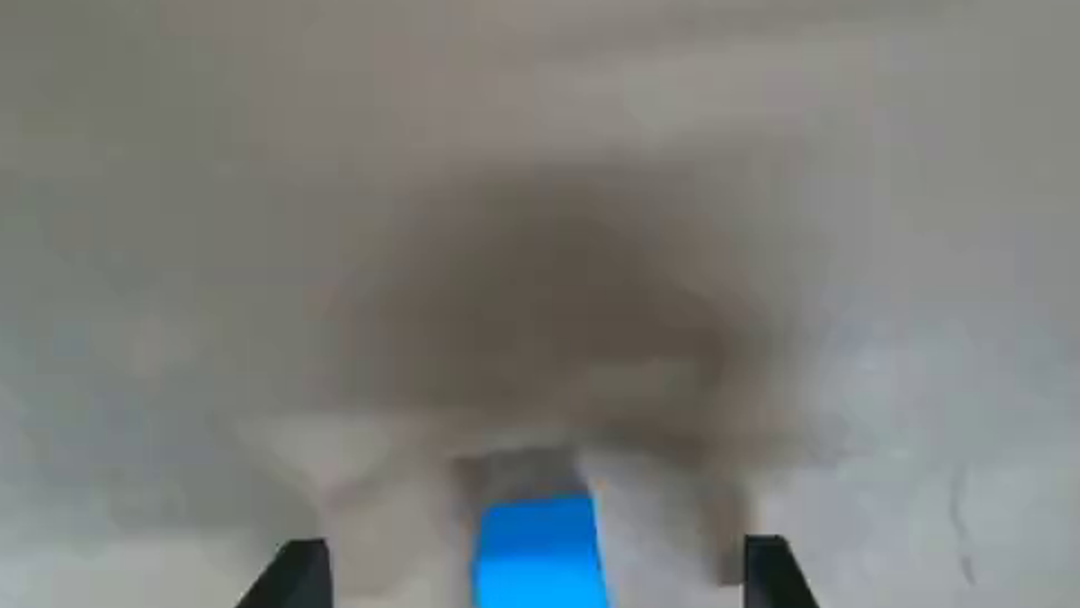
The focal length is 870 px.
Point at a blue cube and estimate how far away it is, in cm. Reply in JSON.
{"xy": [537, 604], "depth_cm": 13.6}
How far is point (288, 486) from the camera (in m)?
0.15
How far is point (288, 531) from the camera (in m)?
0.15
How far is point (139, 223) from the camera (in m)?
0.14
